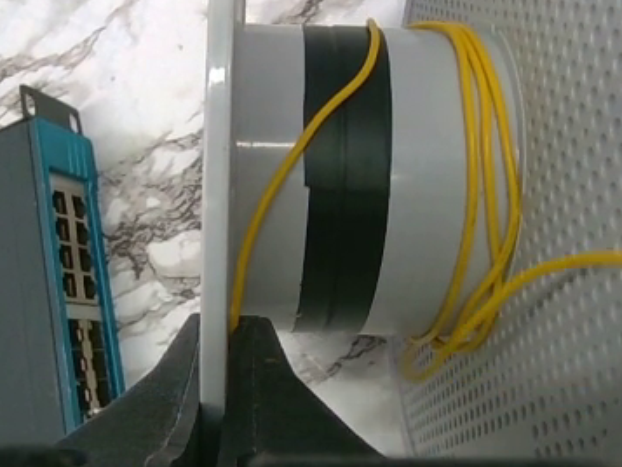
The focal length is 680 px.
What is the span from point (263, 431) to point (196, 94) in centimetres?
27.9

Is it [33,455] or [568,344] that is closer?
[33,455]

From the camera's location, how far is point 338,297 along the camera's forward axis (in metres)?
0.157

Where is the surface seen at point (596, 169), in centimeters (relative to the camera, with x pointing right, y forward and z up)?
(4.7, 11.7, 1.1)

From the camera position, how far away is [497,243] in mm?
146

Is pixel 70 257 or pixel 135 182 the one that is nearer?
pixel 70 257

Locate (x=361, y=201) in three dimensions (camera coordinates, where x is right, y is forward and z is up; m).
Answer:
(0.010, 0.147, 0.007)

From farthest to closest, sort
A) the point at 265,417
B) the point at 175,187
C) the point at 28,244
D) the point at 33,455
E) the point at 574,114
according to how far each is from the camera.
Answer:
the point at 175,187, the point at 28,244, the point at 574,114, the point at 265,417, the point at 33,455

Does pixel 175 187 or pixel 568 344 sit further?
pixel 175 187

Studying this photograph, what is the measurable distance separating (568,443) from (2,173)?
291 mm

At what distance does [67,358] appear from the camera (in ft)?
0.974

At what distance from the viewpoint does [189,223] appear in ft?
1.092

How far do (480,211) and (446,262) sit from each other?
0.013 meters

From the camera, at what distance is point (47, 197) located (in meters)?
0.316

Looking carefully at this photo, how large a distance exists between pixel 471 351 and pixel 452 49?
2.77 inches

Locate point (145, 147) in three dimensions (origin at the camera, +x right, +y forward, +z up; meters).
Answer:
(-0.086, 0.350, 0.045)

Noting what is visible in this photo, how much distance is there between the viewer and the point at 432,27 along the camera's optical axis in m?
0.167

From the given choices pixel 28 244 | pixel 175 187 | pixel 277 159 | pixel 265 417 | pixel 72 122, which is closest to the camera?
pixel 265 417

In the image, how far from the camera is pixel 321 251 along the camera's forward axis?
0.149 metres

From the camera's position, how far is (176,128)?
1.129 feet

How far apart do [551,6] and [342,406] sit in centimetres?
19.8

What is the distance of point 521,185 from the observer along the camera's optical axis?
14.2cm

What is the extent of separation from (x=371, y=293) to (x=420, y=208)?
2.3 cm
